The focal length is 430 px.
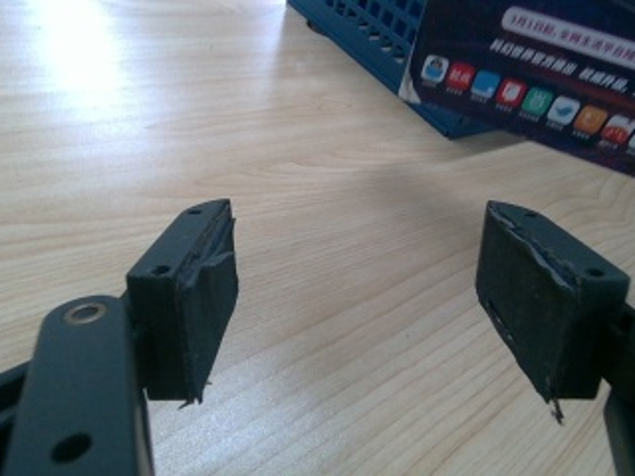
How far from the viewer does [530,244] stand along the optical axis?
0.09 meters

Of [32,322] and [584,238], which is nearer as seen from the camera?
[32,322]

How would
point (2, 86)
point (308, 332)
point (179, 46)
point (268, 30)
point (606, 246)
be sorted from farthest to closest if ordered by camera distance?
1. point (268, 30)
2. point (179, 46)
3. point (606, 246)
4. point (2, 86)
5. point (308, 332)

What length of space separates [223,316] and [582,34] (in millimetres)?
215

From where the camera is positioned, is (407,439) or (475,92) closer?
(407,439)

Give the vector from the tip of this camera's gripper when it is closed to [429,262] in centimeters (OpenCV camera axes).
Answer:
(4.8, 1.2, 12.4)

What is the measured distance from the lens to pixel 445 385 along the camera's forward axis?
18.5 cm

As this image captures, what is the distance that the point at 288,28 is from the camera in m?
0.41

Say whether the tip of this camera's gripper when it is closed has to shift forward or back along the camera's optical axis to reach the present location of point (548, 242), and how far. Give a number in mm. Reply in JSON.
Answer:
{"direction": "back", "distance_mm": 28}

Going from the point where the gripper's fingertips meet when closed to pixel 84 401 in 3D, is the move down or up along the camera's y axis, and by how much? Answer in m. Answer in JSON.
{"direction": "down", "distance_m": 0.019}

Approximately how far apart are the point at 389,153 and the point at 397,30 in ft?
0.41

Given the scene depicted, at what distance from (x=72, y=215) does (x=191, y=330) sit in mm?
158

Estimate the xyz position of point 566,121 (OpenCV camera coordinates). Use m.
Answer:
(0.133, -0.062, 0.224)

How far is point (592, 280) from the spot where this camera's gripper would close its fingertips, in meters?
0.05

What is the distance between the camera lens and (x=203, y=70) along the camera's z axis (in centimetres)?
32.0

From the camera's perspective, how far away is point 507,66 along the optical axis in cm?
22.3

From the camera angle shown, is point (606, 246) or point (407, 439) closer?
point (407, 439)

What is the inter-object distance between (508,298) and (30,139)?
24.5cm

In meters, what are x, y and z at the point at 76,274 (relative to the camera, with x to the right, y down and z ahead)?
(-0.100, 0.015, 0.182)

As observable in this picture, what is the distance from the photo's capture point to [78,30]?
1.041 ft

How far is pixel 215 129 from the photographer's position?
27.3 centimetres

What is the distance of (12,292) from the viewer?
17.1cm

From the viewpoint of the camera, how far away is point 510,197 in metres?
0.30

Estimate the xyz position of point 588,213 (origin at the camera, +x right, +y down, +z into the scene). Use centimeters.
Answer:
(20.1, -1.8, 31.1)

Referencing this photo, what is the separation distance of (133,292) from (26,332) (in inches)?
4.72

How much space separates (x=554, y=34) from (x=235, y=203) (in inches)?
7.16

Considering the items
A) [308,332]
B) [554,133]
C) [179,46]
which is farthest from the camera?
[179,46]
